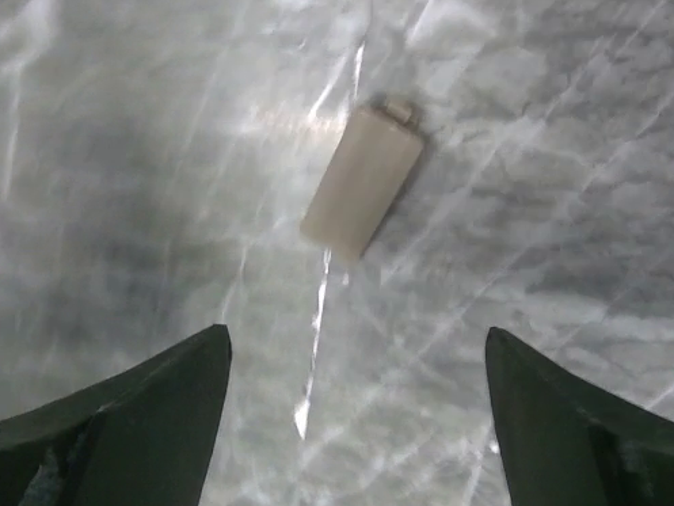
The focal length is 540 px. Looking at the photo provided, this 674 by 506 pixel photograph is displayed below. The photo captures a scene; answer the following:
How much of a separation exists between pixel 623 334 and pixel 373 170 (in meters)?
0.103

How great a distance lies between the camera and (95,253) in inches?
9.15

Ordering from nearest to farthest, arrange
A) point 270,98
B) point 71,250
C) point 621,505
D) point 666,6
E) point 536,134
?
point 621,505
point 666,6
point 536,134
point 270,98
point 71,250

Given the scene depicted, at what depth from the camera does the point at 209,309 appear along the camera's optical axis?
0.747 ft

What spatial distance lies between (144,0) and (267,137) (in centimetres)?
5.7

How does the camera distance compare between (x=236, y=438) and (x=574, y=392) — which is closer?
(x=574, y=392)

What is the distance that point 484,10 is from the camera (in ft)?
0.483

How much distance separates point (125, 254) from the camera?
22.8cm

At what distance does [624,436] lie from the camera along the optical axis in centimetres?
6.8

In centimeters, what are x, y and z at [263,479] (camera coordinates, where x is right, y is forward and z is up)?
(-3.7, 26.9, -11.5)

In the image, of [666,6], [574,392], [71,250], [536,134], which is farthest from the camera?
[71,250]

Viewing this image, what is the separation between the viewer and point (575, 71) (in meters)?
0.147

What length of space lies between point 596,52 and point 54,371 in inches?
10.96

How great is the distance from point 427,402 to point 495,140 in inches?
4.34

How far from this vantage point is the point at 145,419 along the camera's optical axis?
98 mm

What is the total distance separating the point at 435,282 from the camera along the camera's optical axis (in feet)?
0.622

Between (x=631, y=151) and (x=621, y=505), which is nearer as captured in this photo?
(x=621, y=505)

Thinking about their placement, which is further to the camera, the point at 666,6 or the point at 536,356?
the point at 666,6

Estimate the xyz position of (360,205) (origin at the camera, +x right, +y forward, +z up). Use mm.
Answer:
(8, 180, 16)

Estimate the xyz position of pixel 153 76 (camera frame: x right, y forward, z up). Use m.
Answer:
(-0.062, 0.188, 0.060)

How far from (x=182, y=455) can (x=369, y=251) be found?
10.0 centimetres

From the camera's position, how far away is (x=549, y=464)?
0.087 meters
